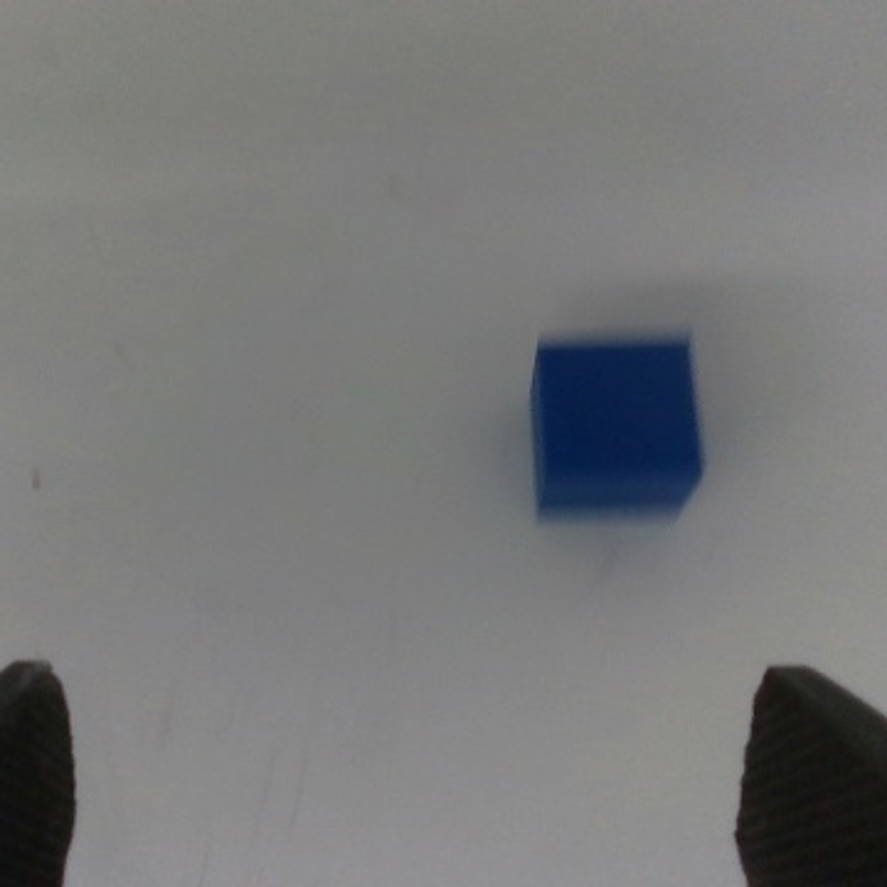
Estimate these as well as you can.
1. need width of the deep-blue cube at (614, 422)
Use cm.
5.2 cm wide.
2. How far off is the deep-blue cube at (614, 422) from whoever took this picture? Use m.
0.363 m.
